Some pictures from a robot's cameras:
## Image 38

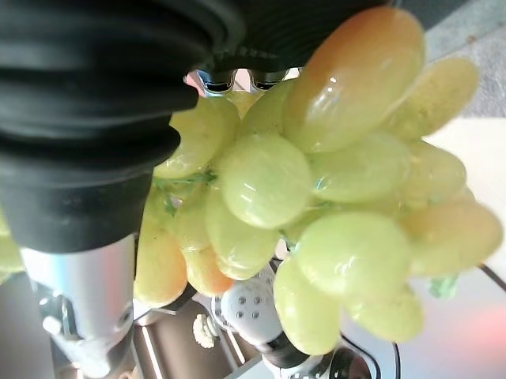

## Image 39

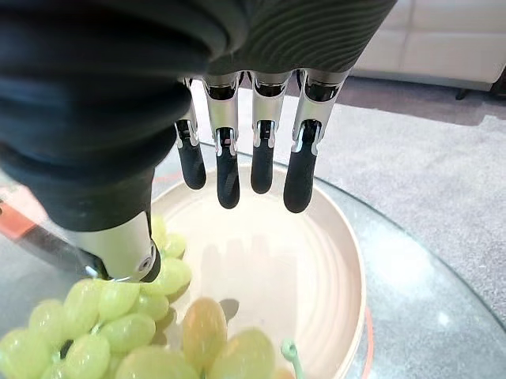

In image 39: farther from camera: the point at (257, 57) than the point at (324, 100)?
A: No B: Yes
A
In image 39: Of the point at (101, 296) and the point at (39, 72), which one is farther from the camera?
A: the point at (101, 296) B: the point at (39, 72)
A
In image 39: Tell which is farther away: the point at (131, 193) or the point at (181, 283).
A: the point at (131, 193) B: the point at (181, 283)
B
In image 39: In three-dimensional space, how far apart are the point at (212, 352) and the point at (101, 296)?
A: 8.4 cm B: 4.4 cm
A
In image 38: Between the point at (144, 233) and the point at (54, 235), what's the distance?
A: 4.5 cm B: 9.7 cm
A
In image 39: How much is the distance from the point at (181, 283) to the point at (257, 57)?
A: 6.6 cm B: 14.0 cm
B
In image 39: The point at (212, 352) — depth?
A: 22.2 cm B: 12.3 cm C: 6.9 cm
B
